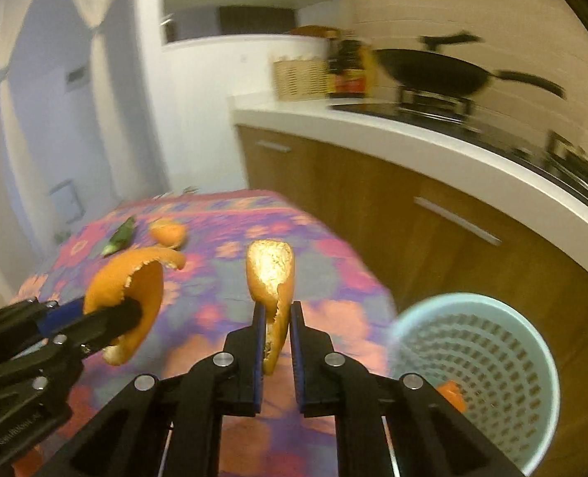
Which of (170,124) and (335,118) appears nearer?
(335,118)

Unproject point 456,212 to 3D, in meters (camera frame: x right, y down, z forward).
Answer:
(0.236, -0.040, 0.313)

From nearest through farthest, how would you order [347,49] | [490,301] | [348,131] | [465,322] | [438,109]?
[490,301] → [465,322] → [348,131] → [438,109] → [347,49]

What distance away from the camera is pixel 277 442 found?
128 mm

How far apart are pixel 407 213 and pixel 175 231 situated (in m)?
0.35

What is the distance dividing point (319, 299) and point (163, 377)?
0.16 m

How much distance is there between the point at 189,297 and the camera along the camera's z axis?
24.3 centimetres

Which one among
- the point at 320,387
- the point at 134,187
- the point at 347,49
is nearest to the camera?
the point at 320,387

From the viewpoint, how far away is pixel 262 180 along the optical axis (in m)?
0.78

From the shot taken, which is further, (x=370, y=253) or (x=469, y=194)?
(x=370, y=253)

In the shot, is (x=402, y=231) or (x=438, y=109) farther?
(x=438, y=109)

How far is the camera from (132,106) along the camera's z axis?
76.6 cm

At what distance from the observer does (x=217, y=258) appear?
0.29 m

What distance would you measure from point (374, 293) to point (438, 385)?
308 mm

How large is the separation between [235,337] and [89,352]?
2.86 inches

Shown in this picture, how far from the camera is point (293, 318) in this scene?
10.7 cm

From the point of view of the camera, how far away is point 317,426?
0.14 metres

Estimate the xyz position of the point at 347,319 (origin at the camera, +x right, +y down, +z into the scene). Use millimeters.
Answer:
(47, 70, 208)

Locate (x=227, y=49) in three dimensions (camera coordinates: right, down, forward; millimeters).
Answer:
(-194, -591, 609)

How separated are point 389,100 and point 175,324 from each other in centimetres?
103.3

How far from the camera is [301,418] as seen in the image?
142 mm

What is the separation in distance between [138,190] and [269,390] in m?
1.06

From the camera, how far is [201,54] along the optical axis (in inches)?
22.59
